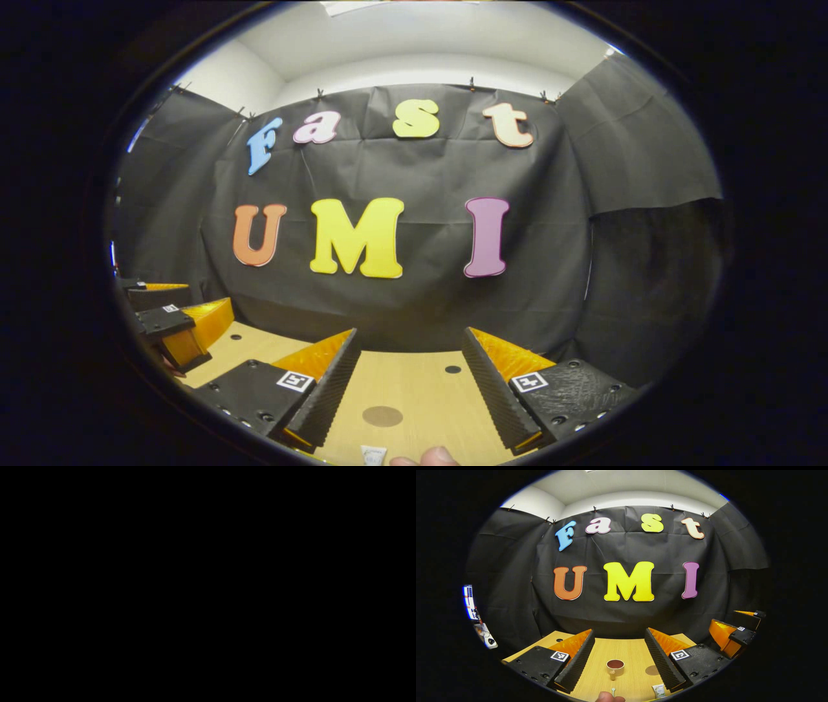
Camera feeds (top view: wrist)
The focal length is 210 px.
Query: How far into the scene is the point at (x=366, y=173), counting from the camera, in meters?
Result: 0.777 m
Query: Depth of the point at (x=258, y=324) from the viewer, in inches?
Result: 31.8 in
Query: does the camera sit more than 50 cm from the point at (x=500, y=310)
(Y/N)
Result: Y
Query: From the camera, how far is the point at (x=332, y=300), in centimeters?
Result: 78.4 cm
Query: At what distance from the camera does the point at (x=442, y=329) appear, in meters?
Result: 0.771 m
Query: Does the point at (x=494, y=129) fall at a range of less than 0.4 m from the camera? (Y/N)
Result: N
